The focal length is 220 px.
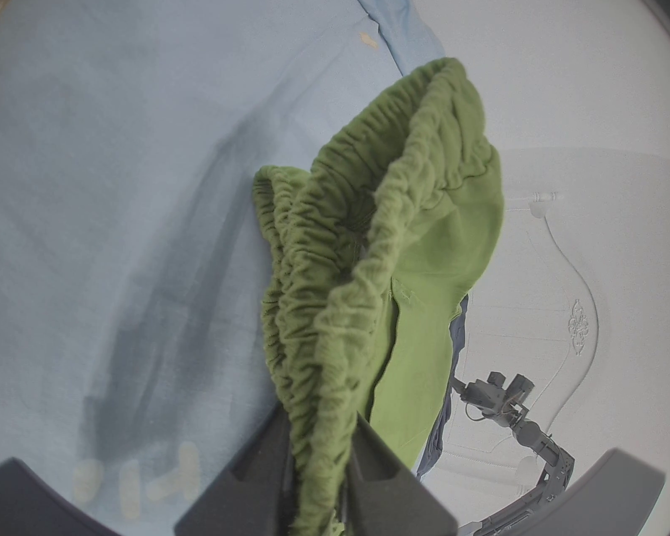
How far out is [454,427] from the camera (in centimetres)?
73.1

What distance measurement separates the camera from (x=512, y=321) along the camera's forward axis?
2.642ft

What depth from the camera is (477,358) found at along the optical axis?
826 mm

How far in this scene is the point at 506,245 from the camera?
0.96m

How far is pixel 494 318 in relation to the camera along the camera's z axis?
2.818 feet

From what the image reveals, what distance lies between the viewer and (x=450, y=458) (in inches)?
26.21

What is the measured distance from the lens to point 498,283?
0.92 meters

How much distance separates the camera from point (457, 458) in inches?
25.74
